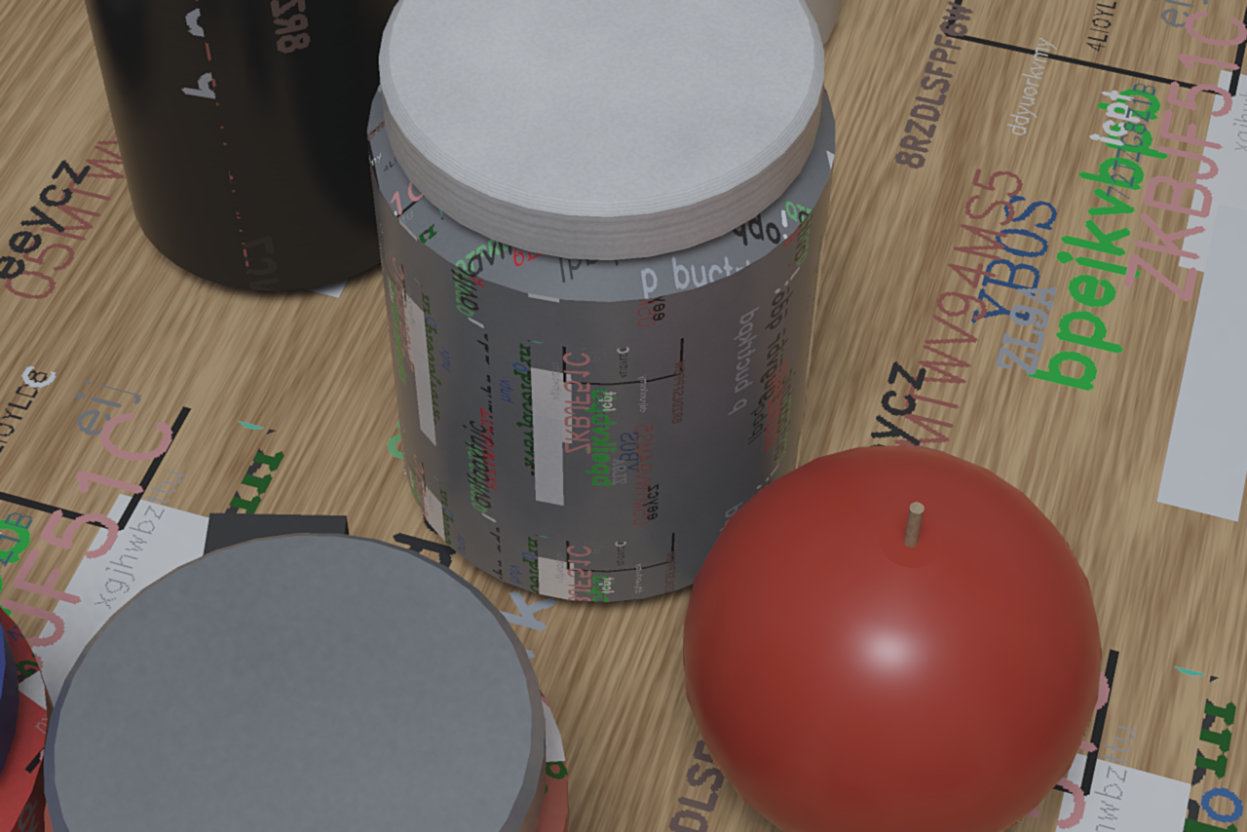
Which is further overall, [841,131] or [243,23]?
[841,131]

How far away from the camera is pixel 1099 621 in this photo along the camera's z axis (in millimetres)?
474

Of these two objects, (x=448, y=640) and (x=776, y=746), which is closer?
(x=448, y=640)

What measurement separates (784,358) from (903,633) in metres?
0.070

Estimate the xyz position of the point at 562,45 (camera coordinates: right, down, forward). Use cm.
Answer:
(-1.1, -6.7, 40.6)

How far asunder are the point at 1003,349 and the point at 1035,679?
5.61 inches

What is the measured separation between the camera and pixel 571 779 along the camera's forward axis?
0.449m

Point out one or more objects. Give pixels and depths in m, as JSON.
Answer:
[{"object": "jar", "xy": [599, 274], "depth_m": 0.393}]

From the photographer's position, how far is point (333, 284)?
0.531 metres

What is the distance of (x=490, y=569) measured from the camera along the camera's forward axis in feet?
1.546

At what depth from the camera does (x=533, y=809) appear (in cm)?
34.1

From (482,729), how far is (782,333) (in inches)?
4.62

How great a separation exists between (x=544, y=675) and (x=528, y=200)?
0.122 meters

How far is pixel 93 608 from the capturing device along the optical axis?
1.554ft

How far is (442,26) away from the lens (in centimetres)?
40.9

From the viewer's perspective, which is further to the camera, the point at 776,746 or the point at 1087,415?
the point at 1087,415

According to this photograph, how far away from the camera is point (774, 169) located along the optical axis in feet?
1.288

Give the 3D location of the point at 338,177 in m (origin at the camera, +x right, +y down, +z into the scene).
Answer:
(-0.064, -0.053, 0.499)
